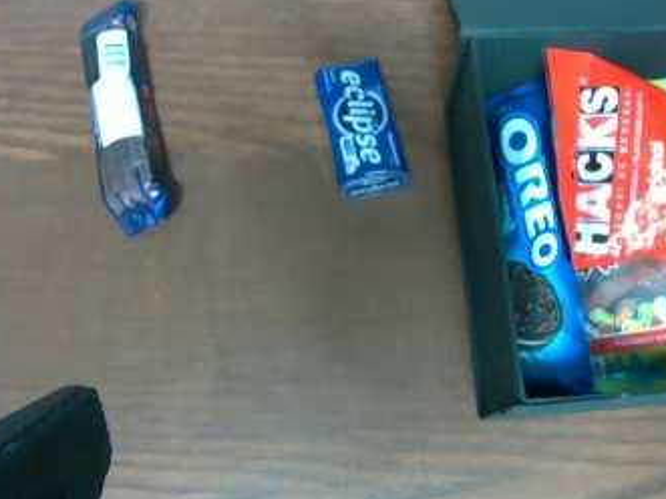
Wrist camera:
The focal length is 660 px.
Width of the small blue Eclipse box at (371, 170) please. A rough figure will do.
roughly 4 centimetres
